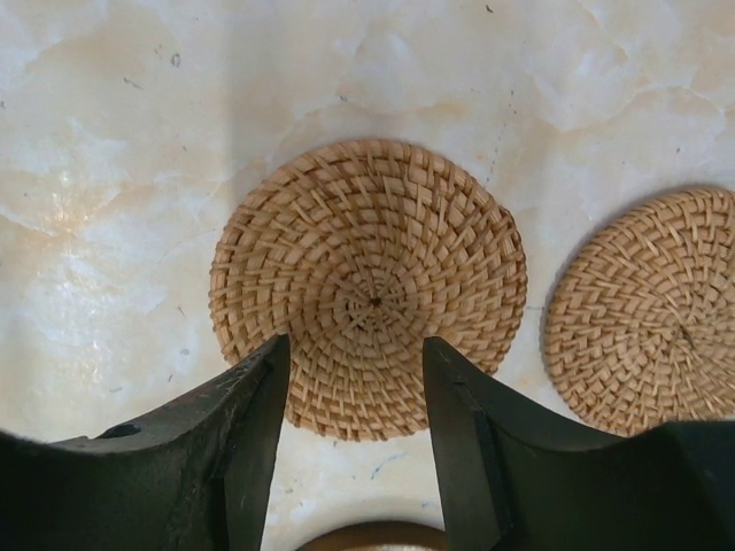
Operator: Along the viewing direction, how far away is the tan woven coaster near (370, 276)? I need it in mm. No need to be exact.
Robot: 150mm.
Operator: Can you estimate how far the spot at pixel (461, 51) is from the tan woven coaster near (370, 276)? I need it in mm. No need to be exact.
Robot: 74mm.
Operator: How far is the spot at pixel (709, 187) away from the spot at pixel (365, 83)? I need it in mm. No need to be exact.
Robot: 123mm.
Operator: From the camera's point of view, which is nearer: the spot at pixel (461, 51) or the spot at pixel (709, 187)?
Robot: The spot at pixel (461, 51).
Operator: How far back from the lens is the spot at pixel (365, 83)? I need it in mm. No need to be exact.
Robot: 134mm.
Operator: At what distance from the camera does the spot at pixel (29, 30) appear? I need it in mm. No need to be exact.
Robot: 123mm.
